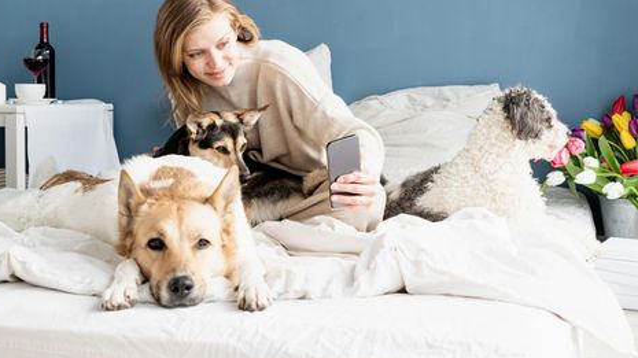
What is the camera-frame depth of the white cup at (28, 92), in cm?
343.2
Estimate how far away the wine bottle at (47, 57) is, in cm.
376.4
